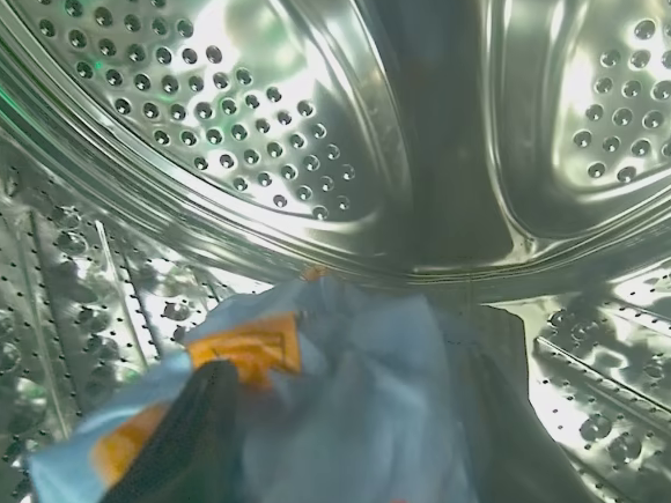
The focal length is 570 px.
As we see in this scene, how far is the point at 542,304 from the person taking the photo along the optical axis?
315mm

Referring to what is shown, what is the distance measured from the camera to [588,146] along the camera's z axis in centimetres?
28.1

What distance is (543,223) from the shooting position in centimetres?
30.9

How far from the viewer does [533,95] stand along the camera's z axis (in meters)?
0.268

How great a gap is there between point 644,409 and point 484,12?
19.1cm

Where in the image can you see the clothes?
(340, 470)

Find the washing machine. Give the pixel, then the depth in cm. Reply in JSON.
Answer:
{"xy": [227, 100], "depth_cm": 30.3}

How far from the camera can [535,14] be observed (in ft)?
0.813

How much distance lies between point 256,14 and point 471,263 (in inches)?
6.97

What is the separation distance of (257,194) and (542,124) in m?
0.158

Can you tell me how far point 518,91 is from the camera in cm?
26.7

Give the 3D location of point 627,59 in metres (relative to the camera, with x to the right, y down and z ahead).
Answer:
(0.135, -0.089, 0.260)

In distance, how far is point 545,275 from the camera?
319 millimetres

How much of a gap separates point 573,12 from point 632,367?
16.7 cm

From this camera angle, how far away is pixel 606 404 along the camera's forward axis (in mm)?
261

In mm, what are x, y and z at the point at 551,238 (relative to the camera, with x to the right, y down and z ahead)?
(119, -7, 313)

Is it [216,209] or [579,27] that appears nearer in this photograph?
[579,27]
